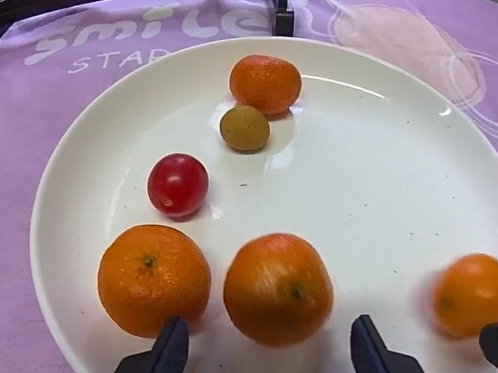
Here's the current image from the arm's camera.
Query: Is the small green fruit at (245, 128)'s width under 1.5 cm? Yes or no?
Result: No.
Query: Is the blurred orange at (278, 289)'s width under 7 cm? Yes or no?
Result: Yes.
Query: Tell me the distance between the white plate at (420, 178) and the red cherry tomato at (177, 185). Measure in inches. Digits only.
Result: 5.6
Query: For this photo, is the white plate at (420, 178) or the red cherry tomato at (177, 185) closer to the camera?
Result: red cherry tomato
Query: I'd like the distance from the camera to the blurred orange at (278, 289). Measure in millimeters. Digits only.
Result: 118
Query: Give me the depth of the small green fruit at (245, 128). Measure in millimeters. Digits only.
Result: 190
